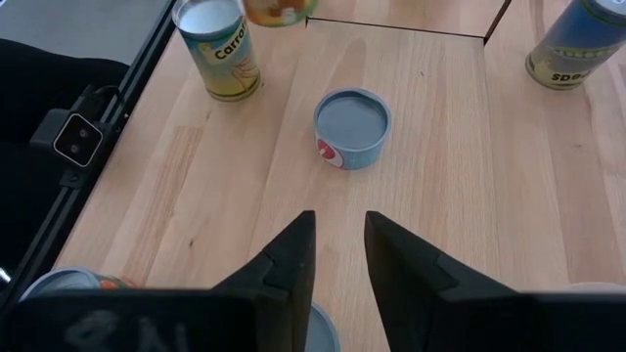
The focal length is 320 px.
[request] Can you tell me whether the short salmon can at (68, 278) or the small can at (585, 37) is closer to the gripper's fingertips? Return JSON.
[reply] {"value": "short salmon can"}
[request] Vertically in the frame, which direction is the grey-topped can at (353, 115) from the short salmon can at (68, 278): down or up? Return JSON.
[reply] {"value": "up"}
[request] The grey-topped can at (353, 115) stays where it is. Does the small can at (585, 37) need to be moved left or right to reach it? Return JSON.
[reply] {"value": "left"}
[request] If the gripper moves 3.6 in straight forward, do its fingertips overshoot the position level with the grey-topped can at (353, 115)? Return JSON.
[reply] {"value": false}
